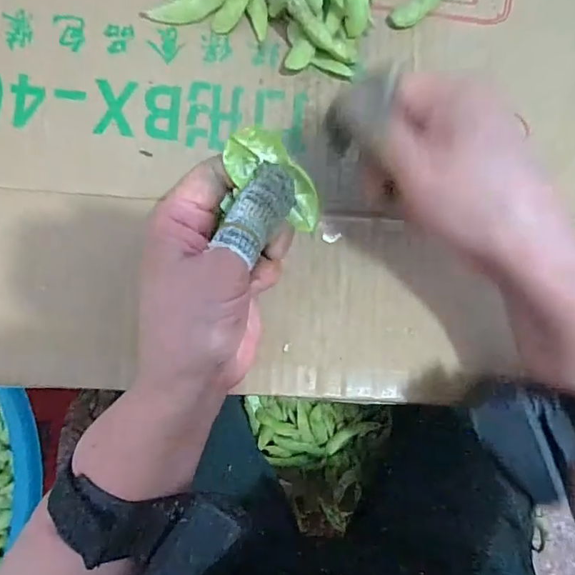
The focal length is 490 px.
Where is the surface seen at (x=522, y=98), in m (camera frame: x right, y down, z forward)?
(0.158, -0.126, 0.346)

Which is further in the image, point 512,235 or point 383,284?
point 383,284

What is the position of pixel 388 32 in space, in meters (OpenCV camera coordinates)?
(0.067, -0.167, 0.342)

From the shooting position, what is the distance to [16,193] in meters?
0.29

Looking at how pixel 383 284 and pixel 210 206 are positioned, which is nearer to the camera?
pixel 210 206

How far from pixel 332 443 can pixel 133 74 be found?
40.5 cm

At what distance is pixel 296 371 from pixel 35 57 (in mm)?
252

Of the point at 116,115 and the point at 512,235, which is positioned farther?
the point at 116,115

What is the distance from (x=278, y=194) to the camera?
0.25 metres

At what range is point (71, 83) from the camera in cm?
31.2

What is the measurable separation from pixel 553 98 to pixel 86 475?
373 mm

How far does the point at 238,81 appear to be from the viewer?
0.33 meters

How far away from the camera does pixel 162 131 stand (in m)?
0.31

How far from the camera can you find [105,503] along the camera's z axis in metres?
0.23

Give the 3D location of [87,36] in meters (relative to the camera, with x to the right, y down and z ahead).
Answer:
(-0.126, -0.156, 0.318)

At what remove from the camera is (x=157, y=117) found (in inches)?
12.42

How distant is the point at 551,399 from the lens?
0.24 metres

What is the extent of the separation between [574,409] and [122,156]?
28.6 centimetres

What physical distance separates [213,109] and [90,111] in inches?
2.99

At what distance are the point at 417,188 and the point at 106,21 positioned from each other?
231mm

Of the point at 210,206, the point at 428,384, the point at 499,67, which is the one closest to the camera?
the point at 210,206

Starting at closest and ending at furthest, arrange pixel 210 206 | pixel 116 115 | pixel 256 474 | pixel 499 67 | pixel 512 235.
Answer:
pixel 512 235, pixel 210 206, pixel 116 115, pixel 499 67, pixel 256 474

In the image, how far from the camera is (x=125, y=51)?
321 millimetres
